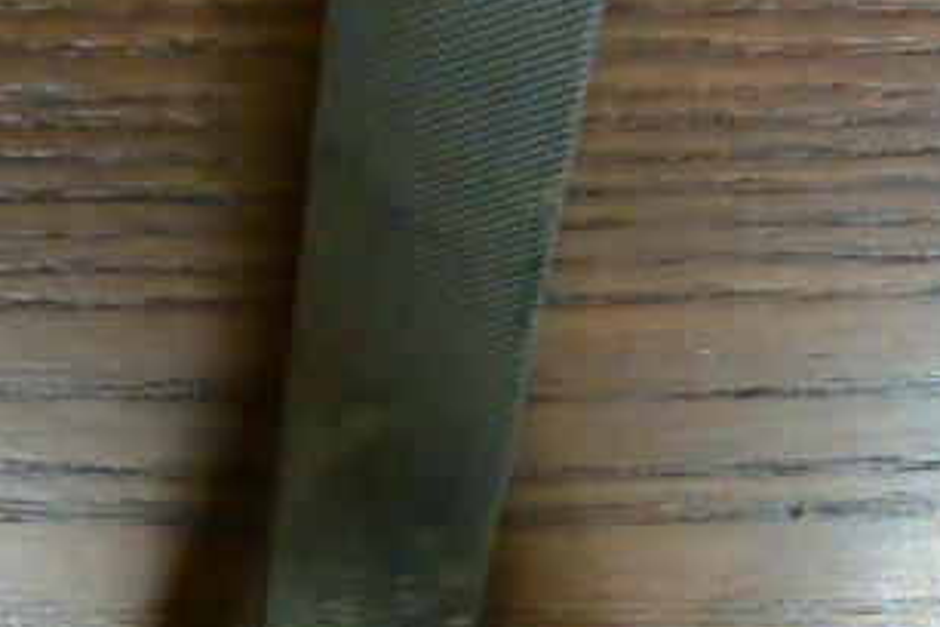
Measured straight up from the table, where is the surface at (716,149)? Its height is 0.0 cm.
